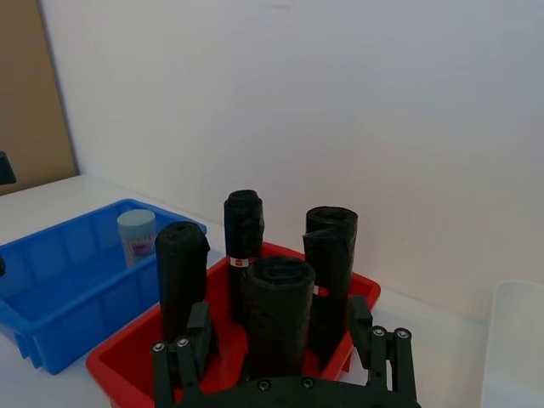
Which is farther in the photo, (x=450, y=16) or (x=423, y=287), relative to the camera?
(x=423, y=287)

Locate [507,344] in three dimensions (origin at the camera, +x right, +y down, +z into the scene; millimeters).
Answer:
(229, 136, 320)

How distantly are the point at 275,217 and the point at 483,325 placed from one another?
316 mm

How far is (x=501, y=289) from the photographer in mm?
303

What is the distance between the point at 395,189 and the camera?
0.42 meters

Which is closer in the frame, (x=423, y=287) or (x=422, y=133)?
(x=422, y=133)

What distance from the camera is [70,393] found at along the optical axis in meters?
0.31

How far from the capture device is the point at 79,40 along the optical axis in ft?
2.14

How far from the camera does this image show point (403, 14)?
0.35 metres

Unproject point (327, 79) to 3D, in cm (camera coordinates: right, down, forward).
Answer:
(7.1, -15.6, 41.8)

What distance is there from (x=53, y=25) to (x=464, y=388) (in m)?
0.91

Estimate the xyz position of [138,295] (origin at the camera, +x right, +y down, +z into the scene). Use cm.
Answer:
(-15.5, 10.8, 39.4)

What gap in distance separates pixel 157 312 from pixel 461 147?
1.178 ft

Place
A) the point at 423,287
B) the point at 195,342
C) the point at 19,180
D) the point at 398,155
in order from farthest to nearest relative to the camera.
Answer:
the point at 19,180 → the point at 423,287 → the point at 398,155 → the point at 195,342

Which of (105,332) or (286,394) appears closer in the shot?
(286,394)

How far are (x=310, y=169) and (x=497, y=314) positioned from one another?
0.28 meters

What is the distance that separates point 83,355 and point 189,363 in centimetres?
28.4

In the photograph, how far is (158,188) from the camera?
692 mm

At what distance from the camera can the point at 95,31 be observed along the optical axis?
0.62m

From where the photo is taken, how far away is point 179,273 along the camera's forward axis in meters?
0.26

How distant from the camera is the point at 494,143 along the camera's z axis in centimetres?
34.4

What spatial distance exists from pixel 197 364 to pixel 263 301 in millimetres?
80

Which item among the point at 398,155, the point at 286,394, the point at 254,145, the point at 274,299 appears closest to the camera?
the point at 286,394
